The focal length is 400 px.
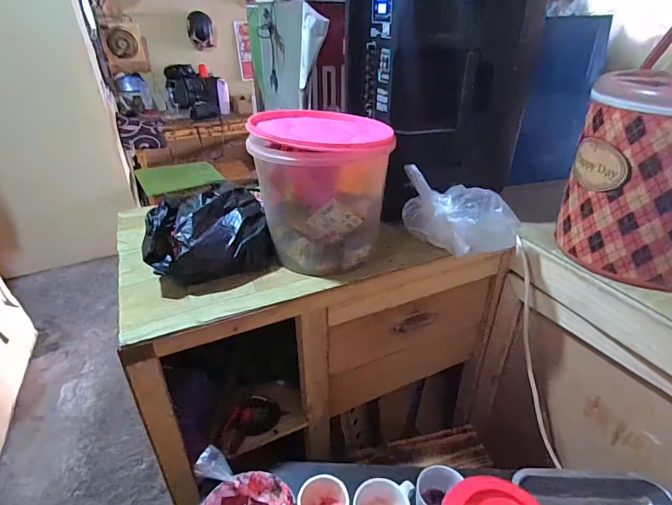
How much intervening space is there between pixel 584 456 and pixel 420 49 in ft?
2.98

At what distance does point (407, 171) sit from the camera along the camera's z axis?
0.81m

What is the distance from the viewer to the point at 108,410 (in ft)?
5.93

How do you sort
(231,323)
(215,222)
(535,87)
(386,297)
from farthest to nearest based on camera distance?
(535,87), (386,297), (215,222), (231,323)

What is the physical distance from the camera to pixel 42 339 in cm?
232.8

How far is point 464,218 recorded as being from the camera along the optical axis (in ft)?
2.43

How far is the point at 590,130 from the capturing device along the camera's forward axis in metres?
0.72

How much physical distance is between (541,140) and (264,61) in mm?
1020

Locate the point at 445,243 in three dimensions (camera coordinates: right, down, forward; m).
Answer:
(0.208, -0.017, 0.766)

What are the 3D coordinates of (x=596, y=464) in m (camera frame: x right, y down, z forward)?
(0.542, 0.441, 0.841)

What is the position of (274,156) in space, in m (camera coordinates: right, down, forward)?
(-0.103, -0.160, 0.676)

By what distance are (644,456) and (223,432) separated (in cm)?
80.2

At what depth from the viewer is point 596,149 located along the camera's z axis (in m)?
0.70

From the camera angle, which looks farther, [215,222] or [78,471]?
[78,471]

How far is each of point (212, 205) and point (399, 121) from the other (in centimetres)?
41.6

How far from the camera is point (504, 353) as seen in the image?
1005mm

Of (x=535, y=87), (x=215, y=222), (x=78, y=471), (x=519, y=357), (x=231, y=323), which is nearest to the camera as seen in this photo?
(x=231, y=323)

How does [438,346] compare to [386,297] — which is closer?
[386,297]

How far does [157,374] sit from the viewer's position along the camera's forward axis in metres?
0.66

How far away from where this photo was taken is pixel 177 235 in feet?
2.26

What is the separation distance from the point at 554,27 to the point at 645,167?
59.8 centimetres

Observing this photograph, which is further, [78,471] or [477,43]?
[78,471]

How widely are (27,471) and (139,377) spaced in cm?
145.9
